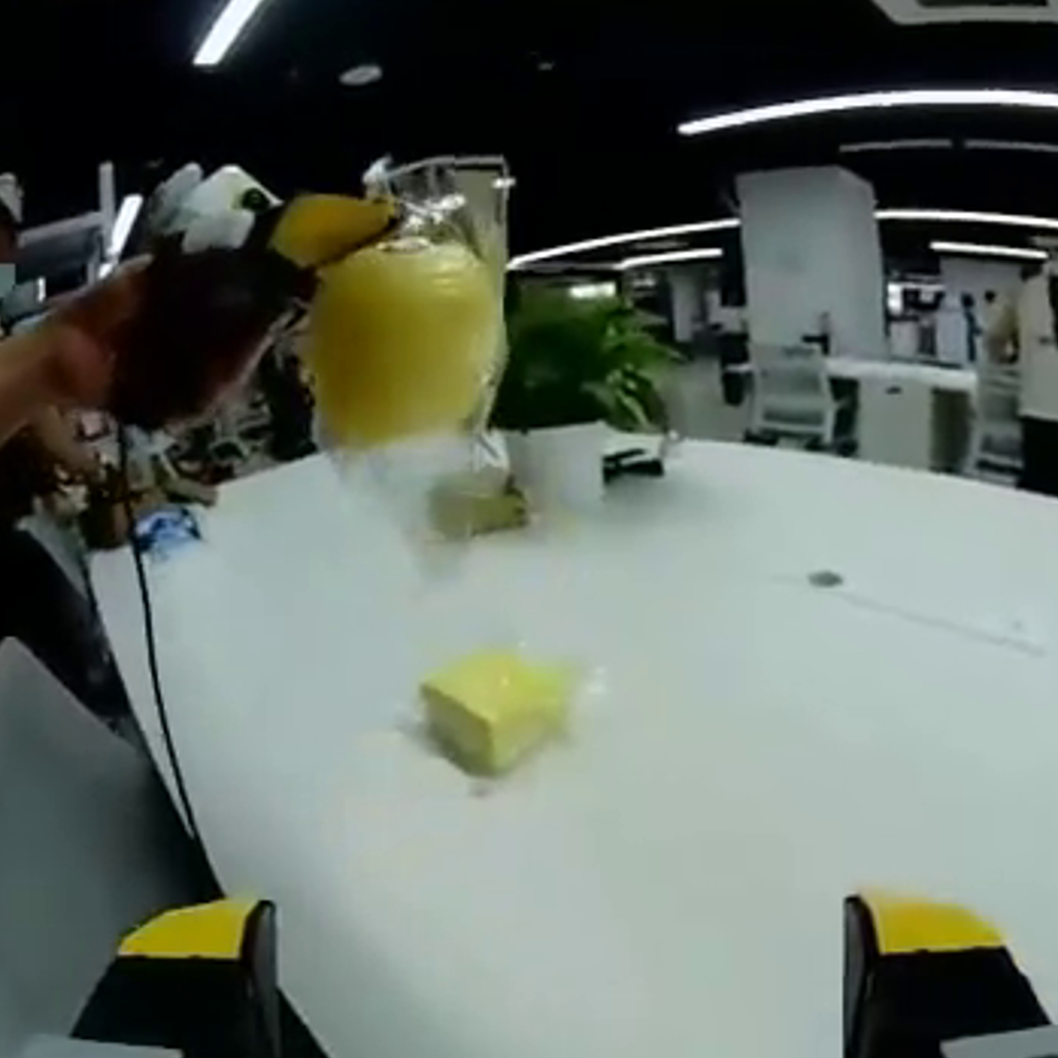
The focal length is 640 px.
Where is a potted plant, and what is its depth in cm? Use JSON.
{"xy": [583, 365], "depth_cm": 81.6}
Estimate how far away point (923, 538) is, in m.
0.70
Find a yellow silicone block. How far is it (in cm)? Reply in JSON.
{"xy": [495, 704], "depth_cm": 41.0}
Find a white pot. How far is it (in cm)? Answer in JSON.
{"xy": [556, 462], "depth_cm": 87.0}
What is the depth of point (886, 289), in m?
4.60
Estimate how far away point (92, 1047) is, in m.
0.05
